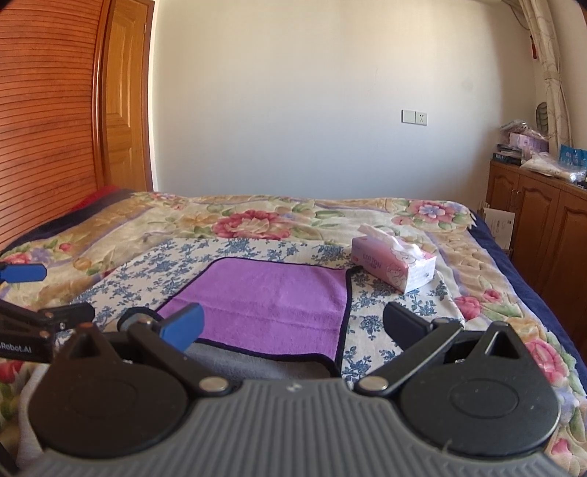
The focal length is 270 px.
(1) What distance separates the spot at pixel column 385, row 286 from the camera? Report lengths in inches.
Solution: The spot at pixel column 385, row 286 sits about 18.7 inches away.
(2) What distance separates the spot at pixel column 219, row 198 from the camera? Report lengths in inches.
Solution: The spot at pixel column 219, row 198 sits about 43.3 inches away.
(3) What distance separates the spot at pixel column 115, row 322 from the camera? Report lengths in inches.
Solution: The spot at pixel column 115, row 322 sits about 13.7 inches away.
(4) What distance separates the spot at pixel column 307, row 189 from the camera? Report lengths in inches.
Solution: The spot at pixel column 307, row 189 sits about 70.6 inches away.
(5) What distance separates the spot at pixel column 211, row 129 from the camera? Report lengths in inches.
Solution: The spot at pixel column 211, row 129 sits about 69.4 inches away.
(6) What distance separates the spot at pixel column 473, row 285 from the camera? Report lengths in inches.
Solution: The spot at pixel column 473, row 285 sits about 19.4 inches away.
